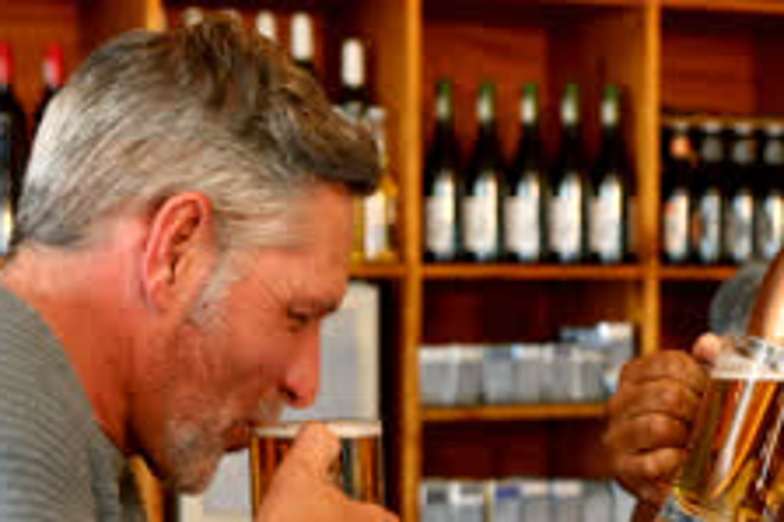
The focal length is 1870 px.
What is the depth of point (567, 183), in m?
3.98
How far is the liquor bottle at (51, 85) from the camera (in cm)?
357.9
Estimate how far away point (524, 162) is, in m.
3.98
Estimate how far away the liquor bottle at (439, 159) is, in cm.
389.8
